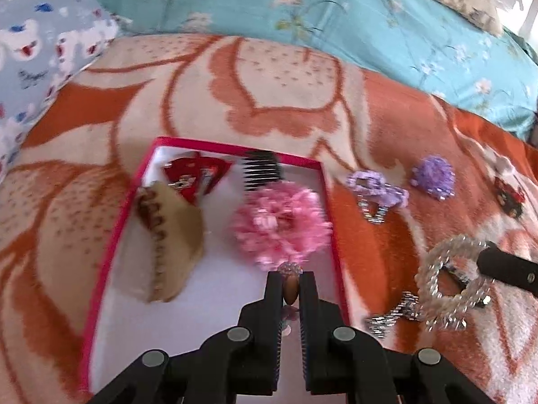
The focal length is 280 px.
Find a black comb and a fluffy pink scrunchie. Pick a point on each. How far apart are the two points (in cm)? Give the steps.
Black comb: pixel (263, 168), depth ≈ 32.2 cm
Fluffy pink scrunchie: pixel (281, 223), depth ≈ 25.3 cm
Offset in the image plane ≈ 6.4 cm
Depth offset = 32.2 - 25.3 = 6.9 cm
Straight-line distance = √(offset in the image plane² + depth offset²) = √(6.4² + 6.9²) = 9.4 cm
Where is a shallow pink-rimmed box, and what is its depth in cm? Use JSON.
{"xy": [123, 326], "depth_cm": 18.5}
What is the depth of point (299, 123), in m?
0.430
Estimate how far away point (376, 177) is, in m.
0.400
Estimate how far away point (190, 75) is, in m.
0.410
